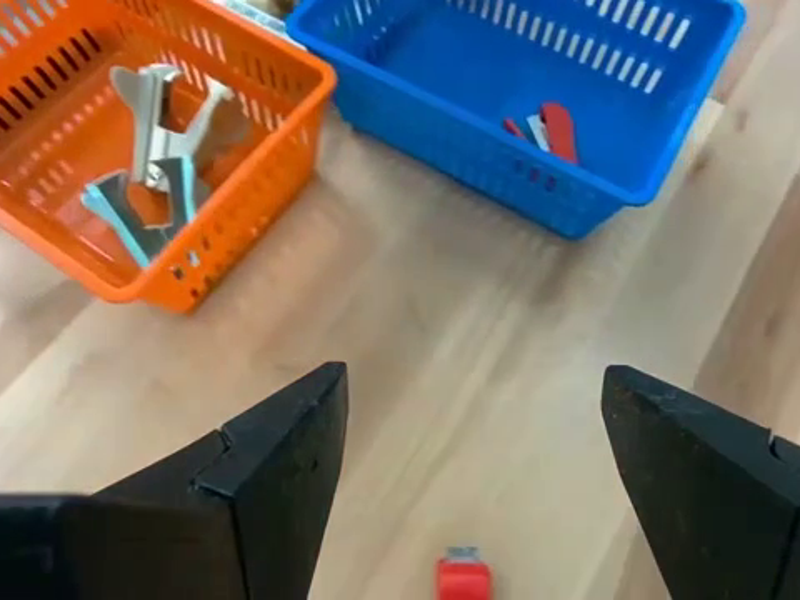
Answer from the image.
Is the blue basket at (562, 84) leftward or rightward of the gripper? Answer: right
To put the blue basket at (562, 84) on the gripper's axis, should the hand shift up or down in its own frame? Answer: up
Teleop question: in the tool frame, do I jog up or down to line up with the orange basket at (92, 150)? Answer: up
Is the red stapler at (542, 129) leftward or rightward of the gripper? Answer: right
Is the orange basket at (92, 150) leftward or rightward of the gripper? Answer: left
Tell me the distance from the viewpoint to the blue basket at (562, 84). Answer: about 27 centimeters
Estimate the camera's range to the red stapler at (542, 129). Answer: about 25 centimeters
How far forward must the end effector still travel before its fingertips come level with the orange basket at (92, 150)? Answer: about 16 centimeters
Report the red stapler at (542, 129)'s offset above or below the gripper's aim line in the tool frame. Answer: 5 centimeters up
